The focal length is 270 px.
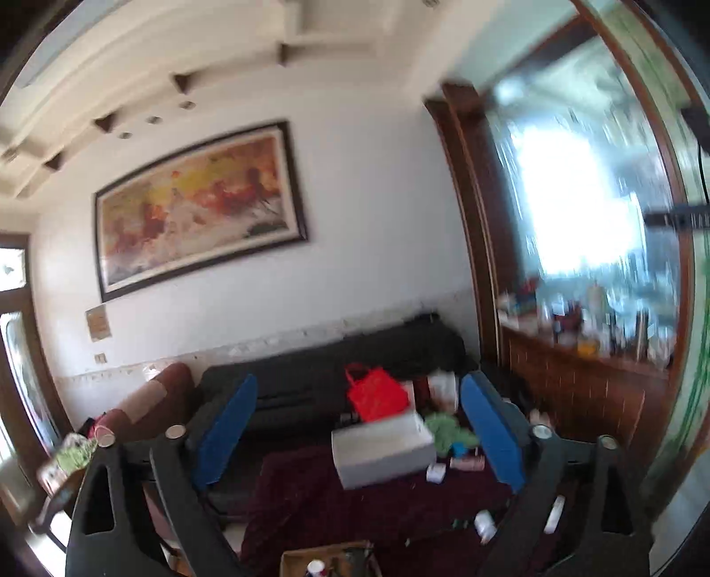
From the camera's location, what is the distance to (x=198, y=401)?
152.2 centimetres

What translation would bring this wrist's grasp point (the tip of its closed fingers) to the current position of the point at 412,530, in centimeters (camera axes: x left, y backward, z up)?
(-13.1, -32.0, -49.6)

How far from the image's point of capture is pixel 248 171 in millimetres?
1624

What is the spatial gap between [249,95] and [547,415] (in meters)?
2.871

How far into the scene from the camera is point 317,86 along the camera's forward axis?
5.409 ft

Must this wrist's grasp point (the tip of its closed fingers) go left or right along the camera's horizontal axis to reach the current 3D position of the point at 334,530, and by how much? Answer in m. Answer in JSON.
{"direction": "left", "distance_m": 0.052}

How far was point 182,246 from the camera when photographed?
1589 mm

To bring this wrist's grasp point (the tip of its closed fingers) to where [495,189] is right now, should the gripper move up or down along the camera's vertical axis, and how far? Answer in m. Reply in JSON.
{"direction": "up", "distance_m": 0.717}

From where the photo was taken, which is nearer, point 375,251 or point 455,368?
point 455,368

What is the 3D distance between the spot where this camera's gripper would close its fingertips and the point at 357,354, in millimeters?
1586

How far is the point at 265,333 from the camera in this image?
5.813 feet

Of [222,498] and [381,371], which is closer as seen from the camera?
[222,498]

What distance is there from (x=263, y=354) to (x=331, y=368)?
510mm

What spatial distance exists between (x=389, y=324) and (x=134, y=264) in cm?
198.3

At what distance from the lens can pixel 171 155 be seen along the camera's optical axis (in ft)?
4.898

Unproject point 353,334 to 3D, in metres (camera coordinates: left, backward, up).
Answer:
(0.015, -1.872, -0.235)

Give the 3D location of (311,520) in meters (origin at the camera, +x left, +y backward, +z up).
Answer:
(0.114, -0.520, -0.562)

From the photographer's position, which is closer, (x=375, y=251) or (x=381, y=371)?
(x=381, y=371)

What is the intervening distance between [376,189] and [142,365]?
222.6cm

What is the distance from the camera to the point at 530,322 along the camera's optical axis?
1.272 m

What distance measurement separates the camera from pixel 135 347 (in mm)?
1590

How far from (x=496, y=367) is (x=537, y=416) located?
451 millimetres

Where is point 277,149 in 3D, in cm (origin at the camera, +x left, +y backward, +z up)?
(55.1, -164.5, 105.8)

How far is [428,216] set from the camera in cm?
187.2

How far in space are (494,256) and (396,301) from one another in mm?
746
